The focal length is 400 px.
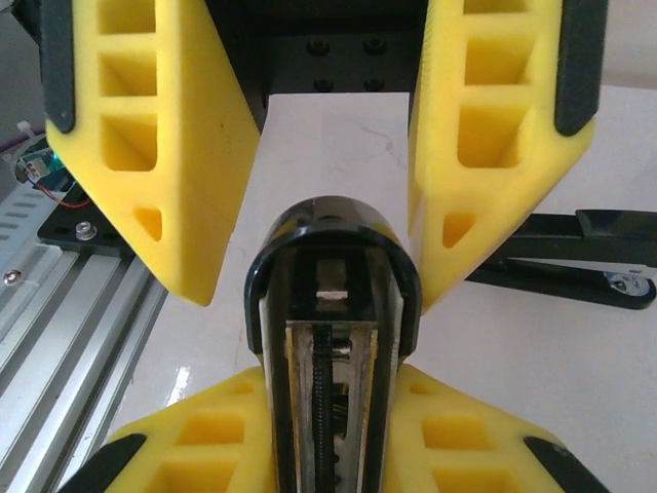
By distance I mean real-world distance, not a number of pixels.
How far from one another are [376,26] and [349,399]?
0.09 m

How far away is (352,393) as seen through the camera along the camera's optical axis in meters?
0.06

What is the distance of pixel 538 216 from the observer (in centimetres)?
25.7

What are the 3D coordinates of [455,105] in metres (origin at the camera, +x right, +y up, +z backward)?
(0.020, 0.022, -0.064)

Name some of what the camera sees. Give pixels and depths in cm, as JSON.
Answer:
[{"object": "small pale block", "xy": [331, 296], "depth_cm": 6.1}, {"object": "stapler", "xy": [331, 349], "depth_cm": 6.1}]

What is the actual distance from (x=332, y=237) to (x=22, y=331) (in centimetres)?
25.5

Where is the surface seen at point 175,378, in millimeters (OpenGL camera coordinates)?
(-84, -73, -223)

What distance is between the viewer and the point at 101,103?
0.07 m

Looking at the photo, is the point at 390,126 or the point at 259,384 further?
the point at 390,126

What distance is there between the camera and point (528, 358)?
0.789ft

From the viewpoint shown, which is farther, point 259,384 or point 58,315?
point 58,315

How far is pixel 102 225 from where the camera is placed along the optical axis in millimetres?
282

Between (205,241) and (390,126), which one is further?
(390,126)

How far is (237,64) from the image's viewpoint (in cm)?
10.0

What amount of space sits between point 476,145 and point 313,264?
36 millimetres

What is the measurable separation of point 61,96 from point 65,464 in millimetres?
198

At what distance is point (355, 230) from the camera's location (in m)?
0.06

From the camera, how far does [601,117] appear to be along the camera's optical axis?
0.43 m
